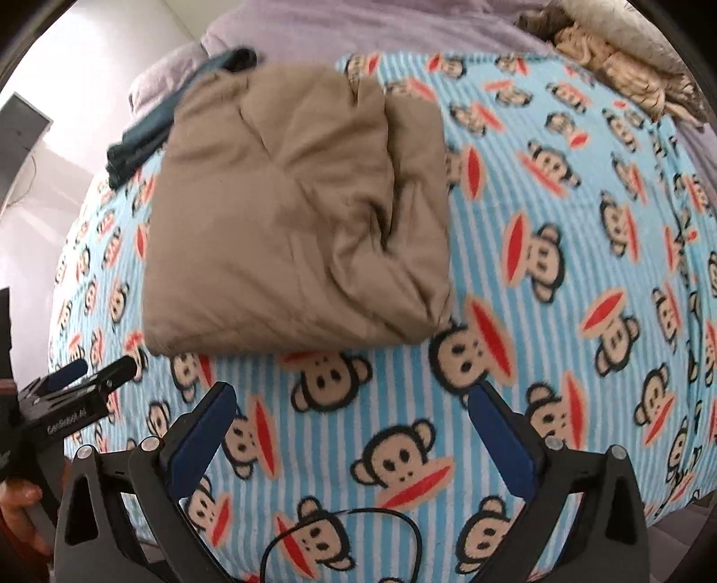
In the actual world, the point at (311,143) is how far from the point at (437,499)? Approx. 29.4 centimeters
distance from the point at (276,206) to the point at (305,383)? Approx. 15.4 centimeters
Work out how far the point at (305,383) is from the camera's viewpoint. Approx. 24.0 centimeters
What's the range from the camera to the point at (308,180)? Approx. 16.8 centimeters
Depth estimate for the point at (276,206), please. Approx. 16.1 centimeters
